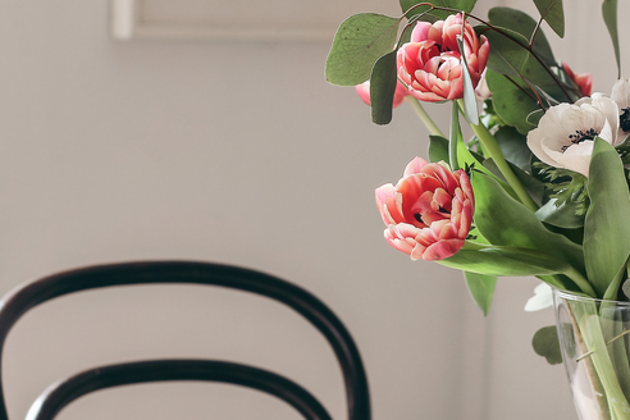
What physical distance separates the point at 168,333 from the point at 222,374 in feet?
2.31

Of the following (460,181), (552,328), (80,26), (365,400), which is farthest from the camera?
(80,26)

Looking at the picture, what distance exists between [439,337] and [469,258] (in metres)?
1.75

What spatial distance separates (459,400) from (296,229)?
64 centimetres

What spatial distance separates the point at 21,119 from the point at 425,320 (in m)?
1.01

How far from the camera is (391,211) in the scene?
79cm

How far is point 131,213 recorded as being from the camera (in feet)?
6.42

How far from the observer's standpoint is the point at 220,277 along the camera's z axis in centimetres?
137

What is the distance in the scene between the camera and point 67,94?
6.10 ft

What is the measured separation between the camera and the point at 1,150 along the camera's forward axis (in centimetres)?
179

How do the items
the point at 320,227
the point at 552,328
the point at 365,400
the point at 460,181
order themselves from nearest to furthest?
the point at 460,181 → the point at 552,328 → the point at 365,400 → the point at 320,227

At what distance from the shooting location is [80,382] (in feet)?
4.05

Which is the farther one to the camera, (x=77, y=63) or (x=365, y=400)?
(x=77, y=63)

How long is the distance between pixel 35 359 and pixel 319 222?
1.99ft

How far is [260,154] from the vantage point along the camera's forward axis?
7.01 feet

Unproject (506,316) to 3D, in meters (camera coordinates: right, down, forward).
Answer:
(0.39, 0.22, 2.58)

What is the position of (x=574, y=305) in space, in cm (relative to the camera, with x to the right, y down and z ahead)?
(17, 6, 84)

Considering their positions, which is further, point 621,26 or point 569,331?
point 621,26

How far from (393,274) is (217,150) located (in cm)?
51

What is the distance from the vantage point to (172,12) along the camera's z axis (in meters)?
1.93

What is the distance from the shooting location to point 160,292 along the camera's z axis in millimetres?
2009

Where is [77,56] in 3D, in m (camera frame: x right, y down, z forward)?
(-0.34, -0.22, 1.87)
